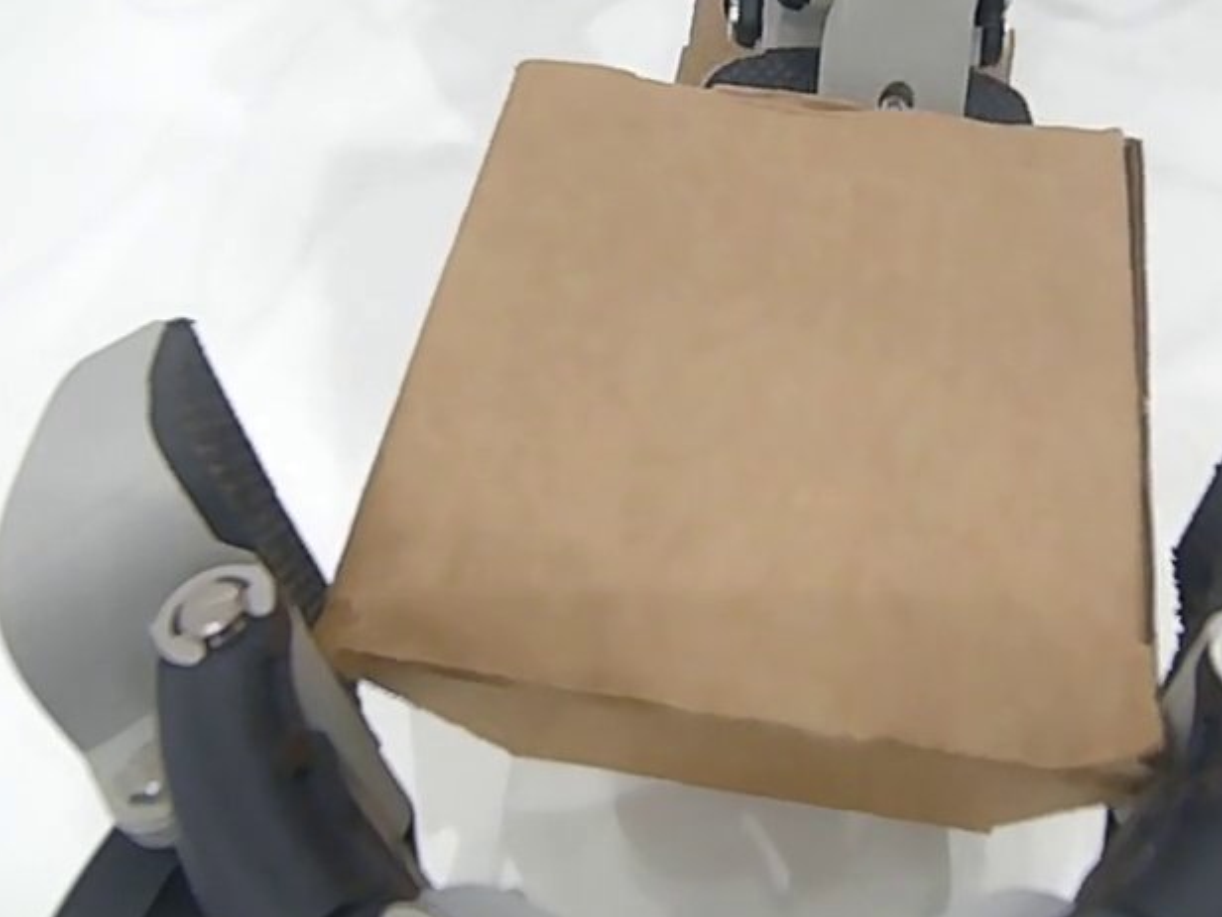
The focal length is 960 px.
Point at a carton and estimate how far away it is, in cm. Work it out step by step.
Location: (770, 459)
Endpoints: (397, 399), (1146, 495)
Span in pixels = √((1146 - 397)² + (495 - 399)²) = 755 px
Physical span ≈ 8.0 cm
Depth = focal length · physical span / span in pixels = 960 · 8.0 / 755 = 10.2 cm
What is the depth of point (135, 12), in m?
0.249
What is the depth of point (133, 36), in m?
0.244
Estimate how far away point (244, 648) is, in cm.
7.6
